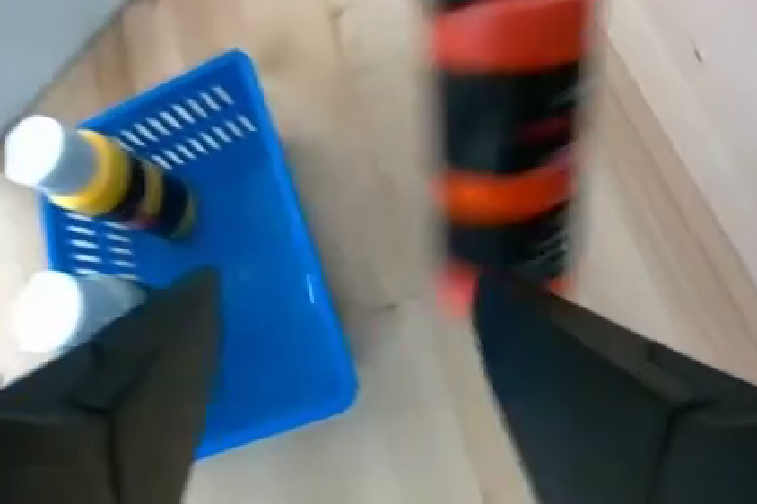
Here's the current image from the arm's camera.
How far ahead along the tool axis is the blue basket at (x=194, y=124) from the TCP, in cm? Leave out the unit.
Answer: 17.1
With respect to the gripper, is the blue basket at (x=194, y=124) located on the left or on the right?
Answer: left
